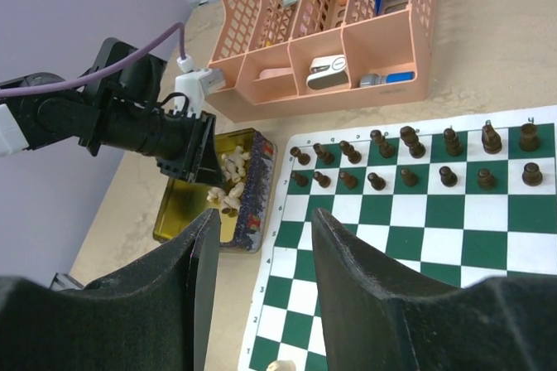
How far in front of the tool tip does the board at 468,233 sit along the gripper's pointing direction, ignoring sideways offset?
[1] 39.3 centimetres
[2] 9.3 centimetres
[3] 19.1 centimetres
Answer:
2
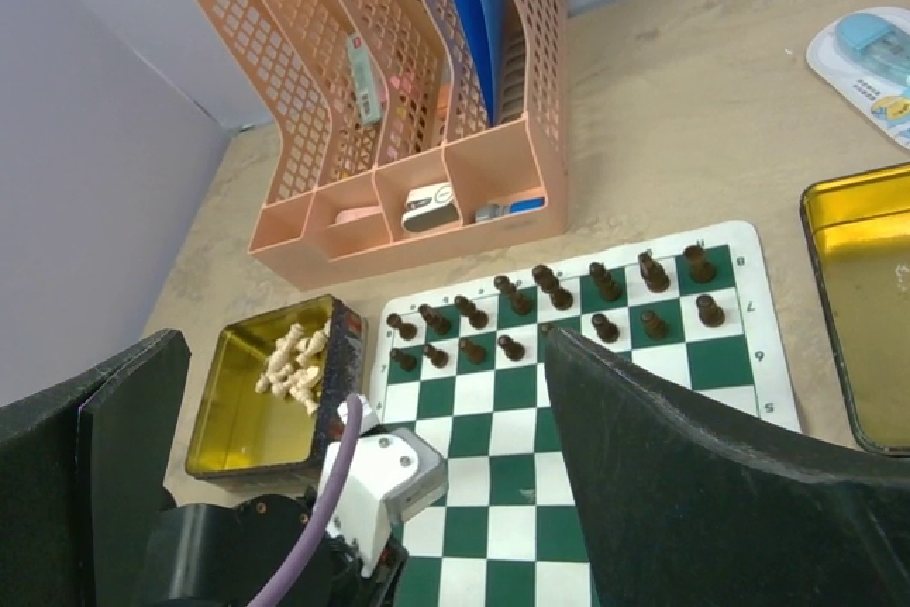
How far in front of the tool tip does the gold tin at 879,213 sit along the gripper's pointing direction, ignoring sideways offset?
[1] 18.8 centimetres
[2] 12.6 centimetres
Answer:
1
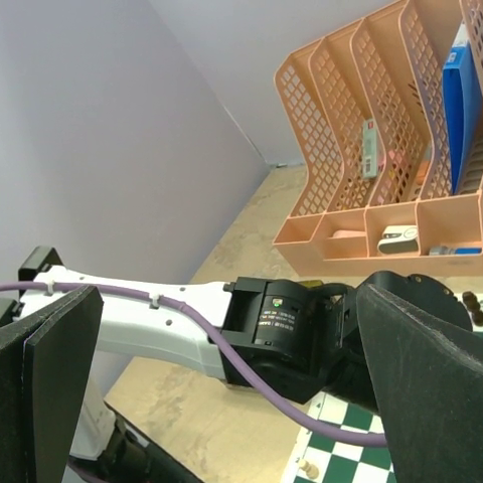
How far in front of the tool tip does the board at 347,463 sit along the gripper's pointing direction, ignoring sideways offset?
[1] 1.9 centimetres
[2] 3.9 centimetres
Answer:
2
